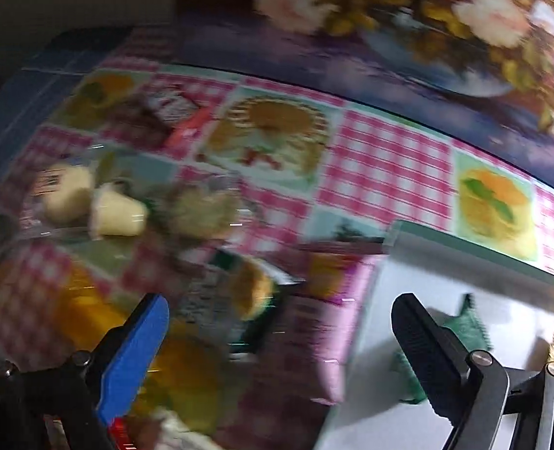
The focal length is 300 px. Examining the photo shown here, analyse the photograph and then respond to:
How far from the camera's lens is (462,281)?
8.14 inches

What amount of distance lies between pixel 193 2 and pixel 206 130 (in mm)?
167

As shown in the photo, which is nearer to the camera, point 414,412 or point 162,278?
point 414,412

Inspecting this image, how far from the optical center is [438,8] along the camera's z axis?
19.2 cm

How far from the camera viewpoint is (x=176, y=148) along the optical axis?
270mm

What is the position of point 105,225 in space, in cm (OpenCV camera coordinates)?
(-13.1, 0.1, 20.2)

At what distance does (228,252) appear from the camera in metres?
0.192

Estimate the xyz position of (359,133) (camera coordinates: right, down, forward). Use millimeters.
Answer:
(81, -89, 277)

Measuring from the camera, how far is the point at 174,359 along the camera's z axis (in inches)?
7.37

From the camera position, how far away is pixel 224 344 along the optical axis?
165 mm

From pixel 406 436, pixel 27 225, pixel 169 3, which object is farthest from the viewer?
pixel 169 3

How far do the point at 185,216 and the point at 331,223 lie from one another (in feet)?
0.367

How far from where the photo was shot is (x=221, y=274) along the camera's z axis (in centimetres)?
18.6

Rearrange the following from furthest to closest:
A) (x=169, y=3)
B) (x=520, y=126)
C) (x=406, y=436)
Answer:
(x=169, y=3), (x=520, y=126), (x=406, y=436)

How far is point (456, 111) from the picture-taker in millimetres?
258

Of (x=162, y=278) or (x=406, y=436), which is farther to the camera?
(x=162, y=278)

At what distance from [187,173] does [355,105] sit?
0.189m

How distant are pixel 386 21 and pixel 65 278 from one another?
377 mm

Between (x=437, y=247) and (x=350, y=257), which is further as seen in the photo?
(x=437, y=247)

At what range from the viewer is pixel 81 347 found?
15.2cm

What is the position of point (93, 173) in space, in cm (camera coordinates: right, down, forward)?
(-17.5, -4.8, 24.5)

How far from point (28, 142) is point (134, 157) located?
0.200 metres

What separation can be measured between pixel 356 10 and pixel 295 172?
6.80 inches
